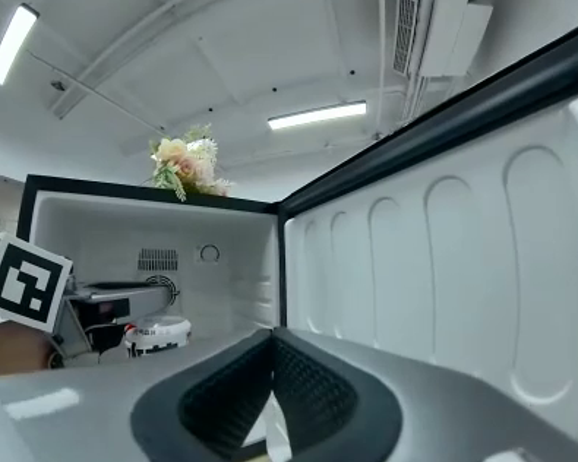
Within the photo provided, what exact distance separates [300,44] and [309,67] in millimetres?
391

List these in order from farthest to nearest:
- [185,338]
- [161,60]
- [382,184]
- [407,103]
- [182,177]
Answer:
[407,103], [161,60], [182,177], [185,338], [382,184]

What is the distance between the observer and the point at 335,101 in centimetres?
313.5

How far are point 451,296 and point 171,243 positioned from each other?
51.0cm

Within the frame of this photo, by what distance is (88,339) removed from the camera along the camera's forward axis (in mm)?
147

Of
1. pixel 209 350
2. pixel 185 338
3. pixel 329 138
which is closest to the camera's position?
pixel 209 350

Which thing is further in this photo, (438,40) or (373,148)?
(438,40)

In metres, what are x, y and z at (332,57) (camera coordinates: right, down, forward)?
(0.587, -2.162, 2.312)

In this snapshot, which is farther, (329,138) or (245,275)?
(329,138)

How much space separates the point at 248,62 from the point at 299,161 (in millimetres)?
2177

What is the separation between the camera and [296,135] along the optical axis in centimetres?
390.5

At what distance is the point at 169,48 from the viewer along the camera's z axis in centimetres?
189.8

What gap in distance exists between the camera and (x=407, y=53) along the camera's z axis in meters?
1.68

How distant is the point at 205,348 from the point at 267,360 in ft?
0.10

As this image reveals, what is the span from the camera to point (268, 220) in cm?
39.7

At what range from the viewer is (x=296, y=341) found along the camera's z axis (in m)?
0.09

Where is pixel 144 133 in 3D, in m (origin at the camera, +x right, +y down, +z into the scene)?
(-2.690, -1.807, 3.407)

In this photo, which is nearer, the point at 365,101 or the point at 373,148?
the point at 373,148

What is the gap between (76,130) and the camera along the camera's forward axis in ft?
9.12

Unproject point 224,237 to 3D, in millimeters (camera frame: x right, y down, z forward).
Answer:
(-161, 17, 539)

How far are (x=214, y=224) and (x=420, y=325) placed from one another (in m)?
0.36

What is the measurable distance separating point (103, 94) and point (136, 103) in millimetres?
540

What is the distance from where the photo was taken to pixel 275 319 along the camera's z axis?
0.38m
